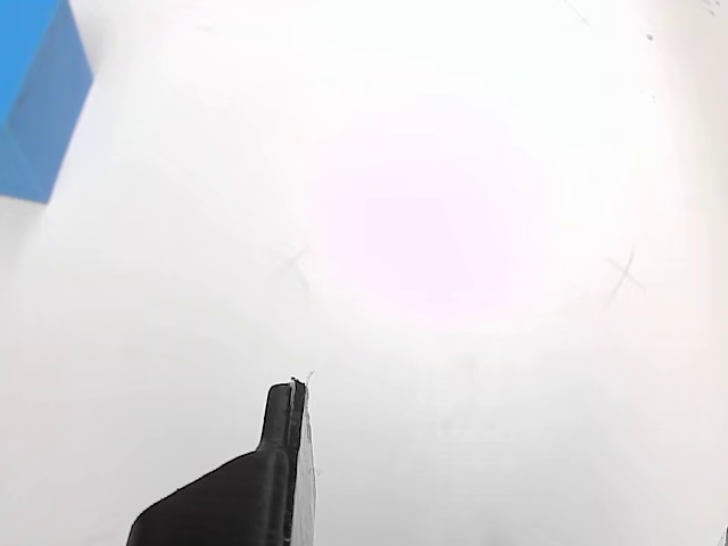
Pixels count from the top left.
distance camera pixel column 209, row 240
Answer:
approximately 22 centimeters
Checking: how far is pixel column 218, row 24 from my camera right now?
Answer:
approximately 25 centimeters
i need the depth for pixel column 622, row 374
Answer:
approximately 23 centimeters
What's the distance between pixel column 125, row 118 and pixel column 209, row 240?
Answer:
approximately 5 centimeters
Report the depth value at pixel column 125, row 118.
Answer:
approximately 23 centimeters
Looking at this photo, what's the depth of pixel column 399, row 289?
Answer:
approximately 23 centimeters
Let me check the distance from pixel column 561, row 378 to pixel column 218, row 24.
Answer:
approximately 16 centimeters
